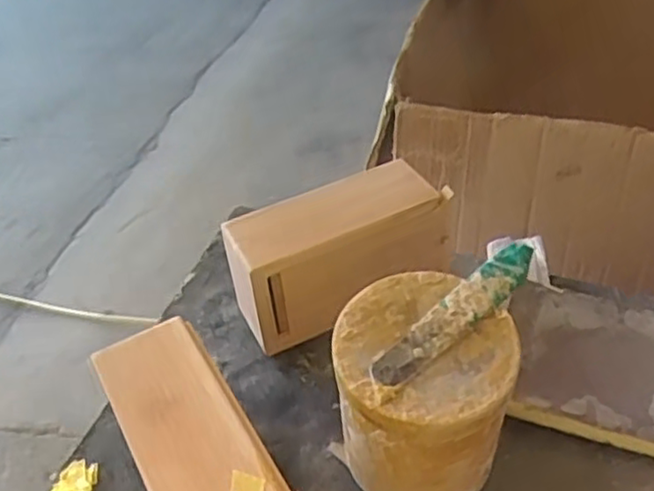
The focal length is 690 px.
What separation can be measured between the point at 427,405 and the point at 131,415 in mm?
134

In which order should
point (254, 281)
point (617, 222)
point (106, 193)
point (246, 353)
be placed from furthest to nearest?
point (106, 193)
point (617, 222)
point (246, 353)
point (254, 281)

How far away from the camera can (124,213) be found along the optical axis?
105.0 cm

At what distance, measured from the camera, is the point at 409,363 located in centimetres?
30.4

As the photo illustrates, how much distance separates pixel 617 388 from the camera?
0.375 metres

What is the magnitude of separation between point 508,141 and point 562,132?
0.156 ft

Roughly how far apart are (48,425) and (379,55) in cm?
90.4

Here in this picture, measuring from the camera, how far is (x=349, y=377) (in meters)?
0.304

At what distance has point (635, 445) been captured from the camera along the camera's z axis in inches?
13.95

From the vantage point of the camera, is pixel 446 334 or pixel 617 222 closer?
pixel 446 334

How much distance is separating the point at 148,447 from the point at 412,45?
0.527 meters

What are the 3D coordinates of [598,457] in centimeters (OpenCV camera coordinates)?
(14.4, 11.2, 36.2)

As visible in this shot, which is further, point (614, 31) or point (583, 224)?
point (614, 31)

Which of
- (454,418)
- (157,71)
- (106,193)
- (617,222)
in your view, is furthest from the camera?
(157,71)

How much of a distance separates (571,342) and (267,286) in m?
0.180

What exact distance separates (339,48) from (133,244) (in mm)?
554

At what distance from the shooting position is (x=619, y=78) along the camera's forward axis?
968mm

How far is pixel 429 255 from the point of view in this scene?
1.415 feet

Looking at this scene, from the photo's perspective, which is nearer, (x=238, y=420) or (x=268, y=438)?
(x=238, y=420)

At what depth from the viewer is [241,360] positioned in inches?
16.74

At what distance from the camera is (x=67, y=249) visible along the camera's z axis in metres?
1.020

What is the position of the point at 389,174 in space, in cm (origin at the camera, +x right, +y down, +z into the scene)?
(3.9, -4.3, 42.4)

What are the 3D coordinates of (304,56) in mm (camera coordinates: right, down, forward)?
(-41, -348, 1276)
